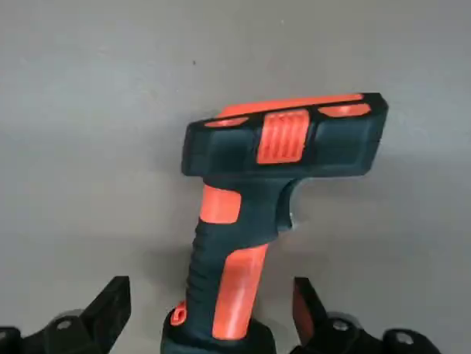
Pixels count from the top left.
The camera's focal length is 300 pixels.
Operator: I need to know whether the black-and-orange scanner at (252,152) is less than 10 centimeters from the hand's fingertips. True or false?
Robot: true
